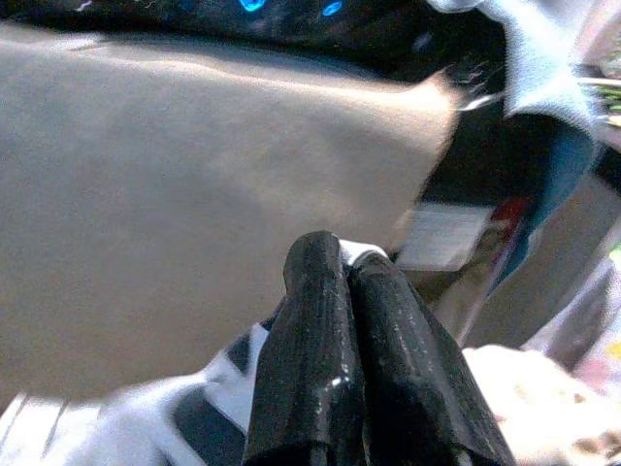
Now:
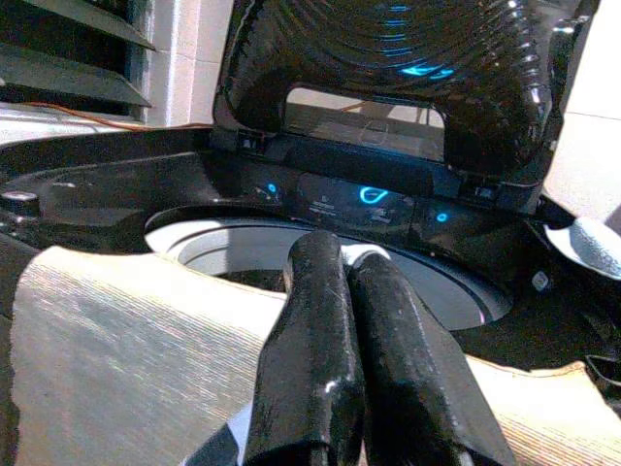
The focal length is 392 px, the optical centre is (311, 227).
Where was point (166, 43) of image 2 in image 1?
out of view
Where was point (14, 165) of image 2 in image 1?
out of view
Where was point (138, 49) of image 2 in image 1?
out of view
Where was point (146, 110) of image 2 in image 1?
out of view
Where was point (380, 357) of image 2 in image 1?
on the gripper
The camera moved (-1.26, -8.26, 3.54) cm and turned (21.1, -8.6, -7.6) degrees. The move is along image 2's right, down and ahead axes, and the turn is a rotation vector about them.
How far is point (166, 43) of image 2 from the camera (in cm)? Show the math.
In image 1: out of view, so can't triangulate
Depth by eye ~ 105.2 cm
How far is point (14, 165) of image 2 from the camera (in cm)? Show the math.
In image 1: out of view, so can't triangulate
Depth by eye ~ 35.7 cm
